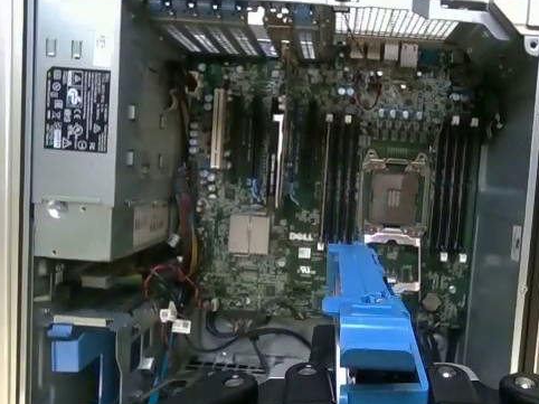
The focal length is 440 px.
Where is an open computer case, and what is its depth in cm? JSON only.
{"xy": [508, 212], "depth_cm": 40.9}
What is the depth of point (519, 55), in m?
0.371
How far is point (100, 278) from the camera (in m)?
0.420
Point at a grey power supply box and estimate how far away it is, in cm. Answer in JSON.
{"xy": [88, 134], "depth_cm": 34.9}
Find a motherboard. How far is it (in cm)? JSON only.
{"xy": [308, 190], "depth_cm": 50.1}
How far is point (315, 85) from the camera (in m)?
0.492
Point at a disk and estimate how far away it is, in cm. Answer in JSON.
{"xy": [368, 365], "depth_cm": 11.4}
